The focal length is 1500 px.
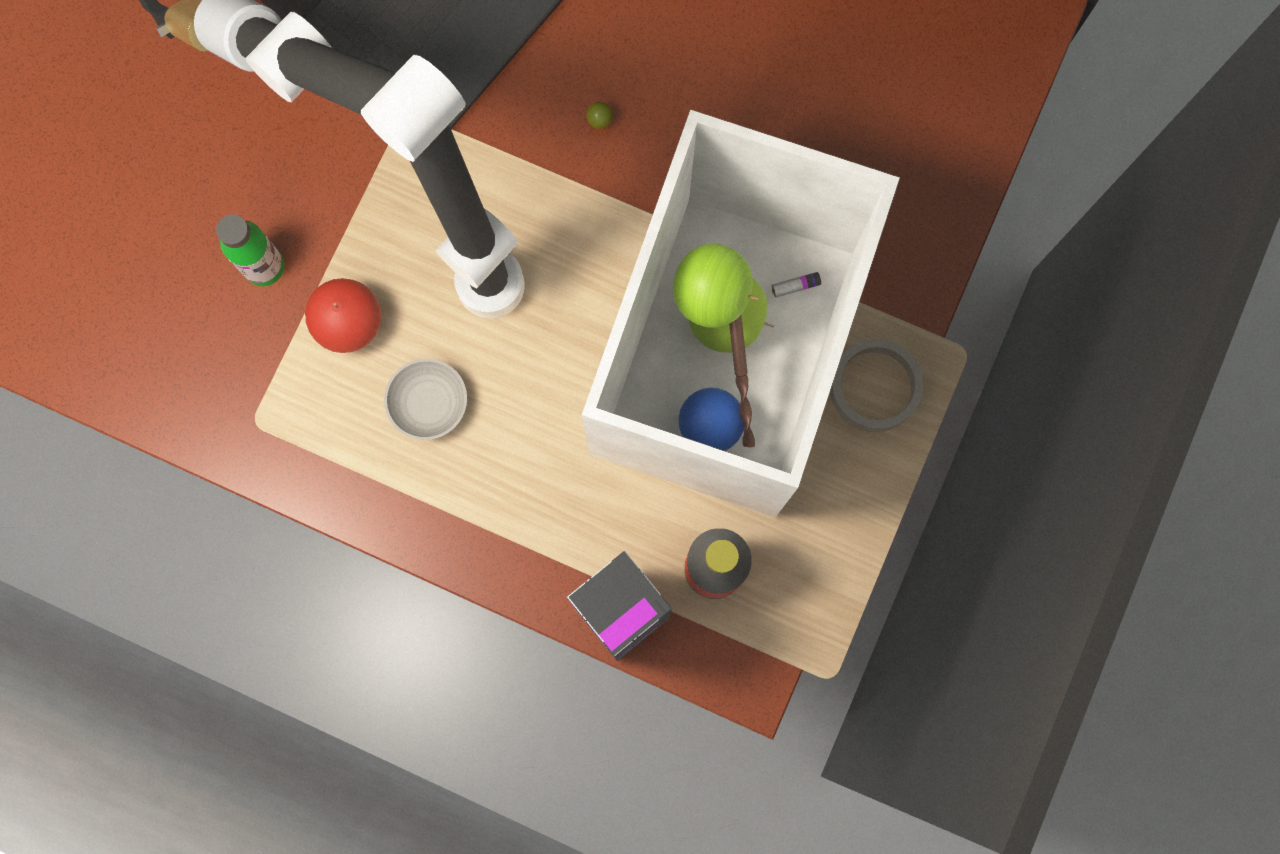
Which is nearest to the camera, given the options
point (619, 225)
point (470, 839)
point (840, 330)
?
point (840, 330)

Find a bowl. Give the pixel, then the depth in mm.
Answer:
(425,399), 1548 mm

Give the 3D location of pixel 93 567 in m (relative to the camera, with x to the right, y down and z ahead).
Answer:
(-0.874, 0.225, 2.406)

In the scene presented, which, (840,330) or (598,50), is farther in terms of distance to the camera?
(598,50)

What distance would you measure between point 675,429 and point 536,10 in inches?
18.84

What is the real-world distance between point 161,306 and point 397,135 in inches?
22.53

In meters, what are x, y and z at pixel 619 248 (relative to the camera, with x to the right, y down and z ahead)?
(-0.022, -0.188, 1.581)

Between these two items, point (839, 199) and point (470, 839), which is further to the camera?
point (470, 839)

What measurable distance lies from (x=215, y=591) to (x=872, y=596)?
1.048 meters

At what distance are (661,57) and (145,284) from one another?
597 millimetres

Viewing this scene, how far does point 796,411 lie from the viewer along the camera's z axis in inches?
60.92

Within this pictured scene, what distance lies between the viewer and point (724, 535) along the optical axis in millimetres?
1417

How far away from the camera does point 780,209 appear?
59.90 inches

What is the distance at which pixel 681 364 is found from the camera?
155.6 cm

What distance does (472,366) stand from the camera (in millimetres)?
1558

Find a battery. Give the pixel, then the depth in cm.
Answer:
(796, 284), 155.7 cm

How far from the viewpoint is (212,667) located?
7.803 feet

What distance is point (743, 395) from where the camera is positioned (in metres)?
1.477

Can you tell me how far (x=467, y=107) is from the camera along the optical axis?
1.598 meters
